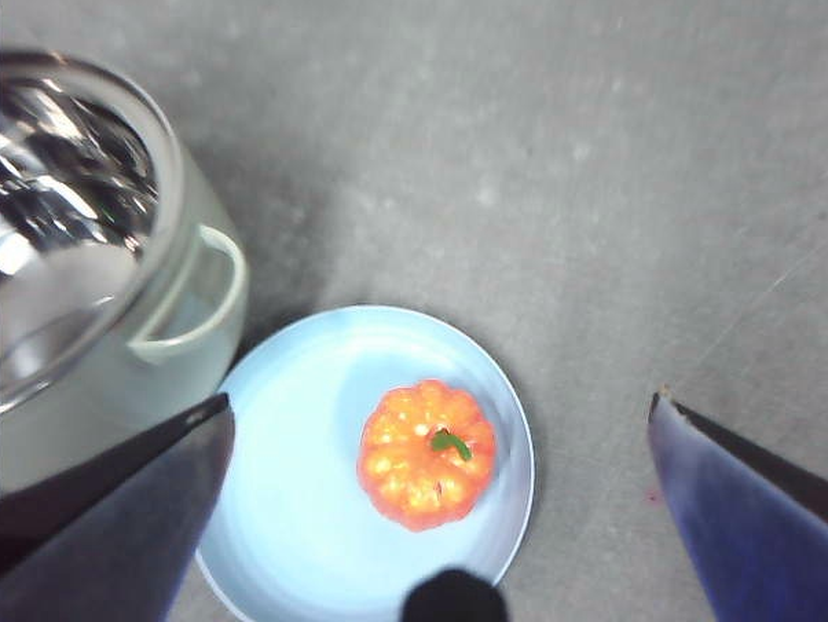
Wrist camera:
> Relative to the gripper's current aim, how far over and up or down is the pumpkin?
0.9cm left and 13.0cm down
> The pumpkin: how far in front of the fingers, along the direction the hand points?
16.4cm
